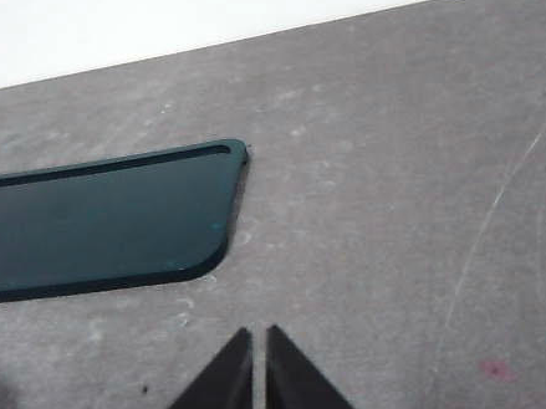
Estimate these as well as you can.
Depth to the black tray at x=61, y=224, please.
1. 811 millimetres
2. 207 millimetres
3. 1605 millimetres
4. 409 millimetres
4
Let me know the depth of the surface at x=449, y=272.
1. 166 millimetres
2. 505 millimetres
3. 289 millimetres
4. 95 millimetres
3
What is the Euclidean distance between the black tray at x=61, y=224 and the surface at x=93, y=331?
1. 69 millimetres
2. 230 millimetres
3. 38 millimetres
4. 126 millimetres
4
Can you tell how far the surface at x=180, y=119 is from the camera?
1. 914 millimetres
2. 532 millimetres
2
